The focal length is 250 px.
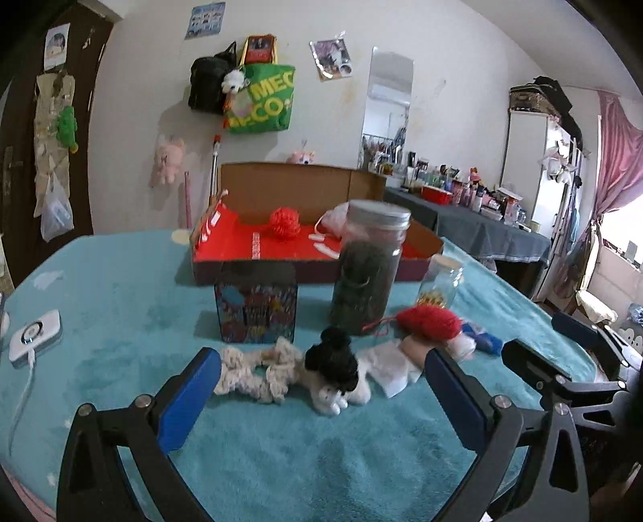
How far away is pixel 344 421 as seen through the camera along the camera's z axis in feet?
0.508

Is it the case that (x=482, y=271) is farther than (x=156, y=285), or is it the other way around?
(x=482, y=271)

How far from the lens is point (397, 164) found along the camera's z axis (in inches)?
53.54

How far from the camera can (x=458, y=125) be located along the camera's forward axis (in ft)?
4.245

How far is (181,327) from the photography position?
215 mm

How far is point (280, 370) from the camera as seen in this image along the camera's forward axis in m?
0.169

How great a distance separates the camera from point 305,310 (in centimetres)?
27.2

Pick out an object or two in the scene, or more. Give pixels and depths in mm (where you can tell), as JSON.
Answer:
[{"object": "cable", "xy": [28, 386]}, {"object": "beige scrunchie", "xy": [257, 368]}, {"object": "tall dark-filled jar", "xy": [369, 269], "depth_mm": 209}, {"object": "black-and-white plush", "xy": [335, 371], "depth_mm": 153}, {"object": "red floor", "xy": [241, 250], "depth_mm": 389}, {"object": "patterned dark box", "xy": [256, 304], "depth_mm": 195}]

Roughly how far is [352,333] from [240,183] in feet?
1.277

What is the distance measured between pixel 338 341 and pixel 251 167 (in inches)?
16.75

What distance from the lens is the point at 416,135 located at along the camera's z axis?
51.08 inches

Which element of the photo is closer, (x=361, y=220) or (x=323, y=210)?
(x=361, y=220)

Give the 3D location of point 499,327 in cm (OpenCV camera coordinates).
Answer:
(24.5, 6.7, 27.2)

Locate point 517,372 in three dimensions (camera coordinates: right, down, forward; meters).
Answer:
(0.112, 0.054, 0.101)

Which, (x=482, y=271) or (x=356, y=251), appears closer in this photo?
(x=356, y=251)

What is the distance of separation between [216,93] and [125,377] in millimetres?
1213

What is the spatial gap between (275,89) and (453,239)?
1.042 m

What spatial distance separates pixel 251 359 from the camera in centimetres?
17.9
